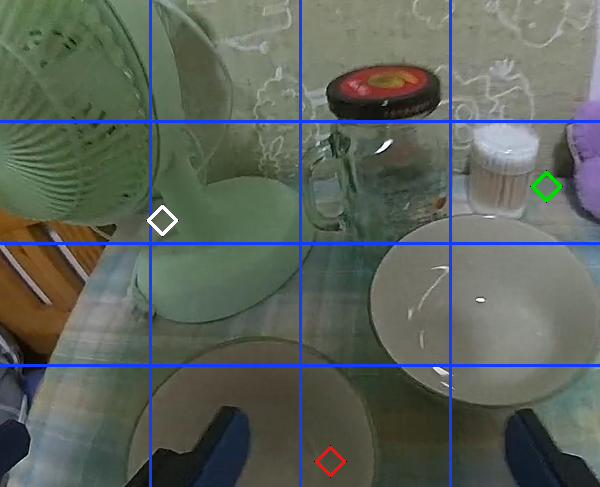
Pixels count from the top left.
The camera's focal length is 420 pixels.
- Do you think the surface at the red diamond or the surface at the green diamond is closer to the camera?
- The surface at the red diamond is closer to the camera.
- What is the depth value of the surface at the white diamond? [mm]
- Approximately 400 millimetres.
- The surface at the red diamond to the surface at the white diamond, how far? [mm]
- approx 301 millimetres
